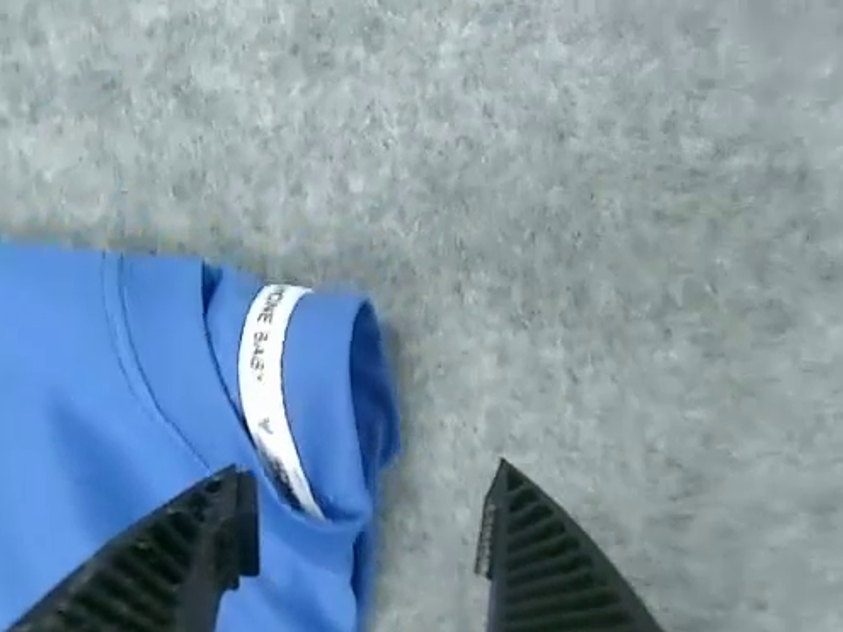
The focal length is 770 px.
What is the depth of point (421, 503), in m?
0.22
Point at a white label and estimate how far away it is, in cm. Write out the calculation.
Location: (269, 387)
Opposite edges: (271, 285), (282, 484)
Size in the image = √((282 - 271)² + (484 - 285)²) = 199 px
Actual size ≈ 5.2 cm
Distance = focal length · actual size / size in the image = 770 · 5.2 / 199 = 20.1 cm
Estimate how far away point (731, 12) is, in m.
0.21
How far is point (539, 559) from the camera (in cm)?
10.5
